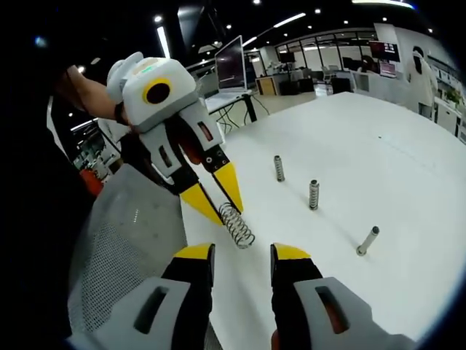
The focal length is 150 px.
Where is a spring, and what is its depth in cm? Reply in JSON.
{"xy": [231, 219], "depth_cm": 13.7}
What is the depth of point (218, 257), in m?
0.22
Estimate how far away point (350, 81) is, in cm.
267.4
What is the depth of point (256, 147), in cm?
46.7
